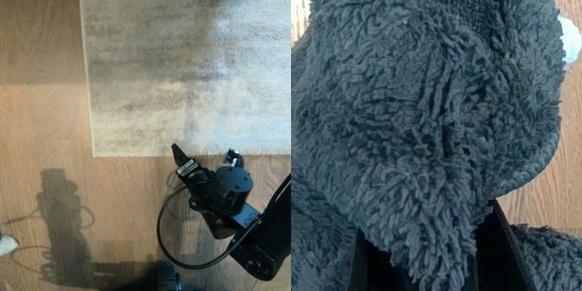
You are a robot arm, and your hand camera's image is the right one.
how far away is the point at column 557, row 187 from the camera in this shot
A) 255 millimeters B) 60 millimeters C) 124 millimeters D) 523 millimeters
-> D
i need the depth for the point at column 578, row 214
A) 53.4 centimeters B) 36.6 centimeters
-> A
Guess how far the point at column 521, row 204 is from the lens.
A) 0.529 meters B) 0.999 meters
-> A
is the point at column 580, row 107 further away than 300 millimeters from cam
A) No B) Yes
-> B
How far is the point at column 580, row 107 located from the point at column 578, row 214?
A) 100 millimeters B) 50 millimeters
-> A
